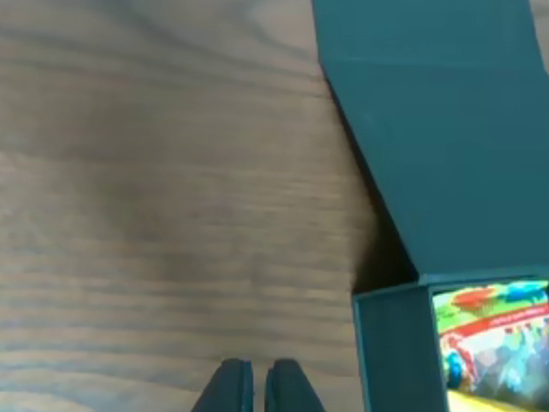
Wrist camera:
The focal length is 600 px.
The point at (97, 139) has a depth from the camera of 35.5 centimetres.
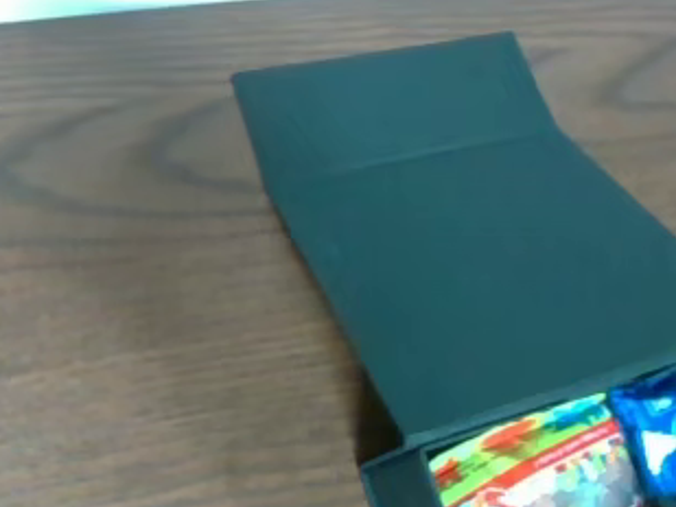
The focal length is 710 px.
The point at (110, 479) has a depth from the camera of 33.1 centimetres.
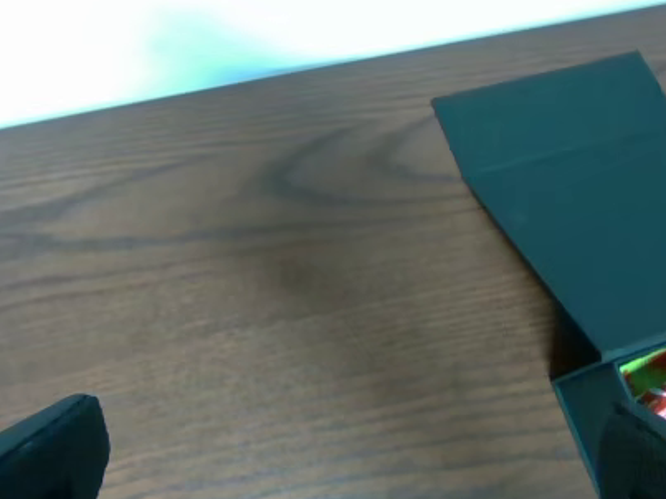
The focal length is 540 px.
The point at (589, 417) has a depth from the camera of 32.9 centimetres.
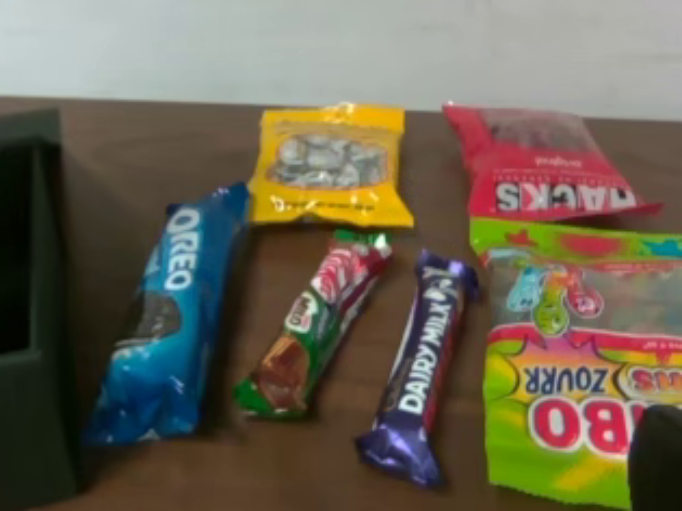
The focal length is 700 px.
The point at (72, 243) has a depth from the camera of 43.1 centimetres.
